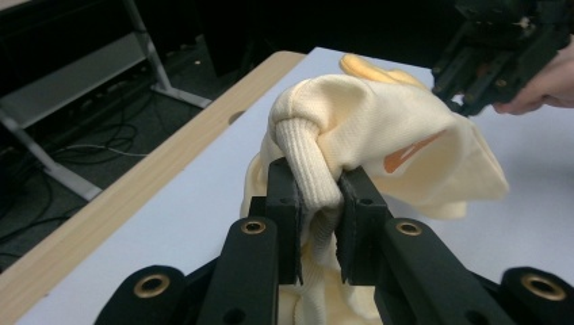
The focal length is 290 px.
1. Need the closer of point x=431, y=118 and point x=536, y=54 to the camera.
Point x=431, y=118
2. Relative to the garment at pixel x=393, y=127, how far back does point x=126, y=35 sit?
~145.9 cm
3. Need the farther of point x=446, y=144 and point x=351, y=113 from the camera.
Point x=446, y=144
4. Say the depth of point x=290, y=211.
~7.9 cm
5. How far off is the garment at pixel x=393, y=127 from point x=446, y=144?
~6.0 cm
